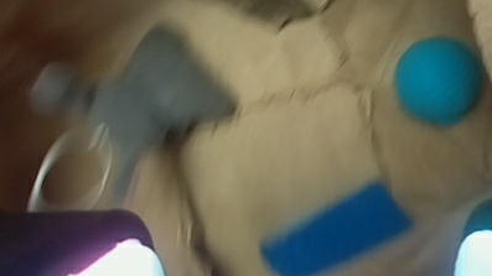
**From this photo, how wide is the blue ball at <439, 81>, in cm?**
4.2 cm

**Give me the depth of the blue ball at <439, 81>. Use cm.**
Estimated at 19.4 cm.

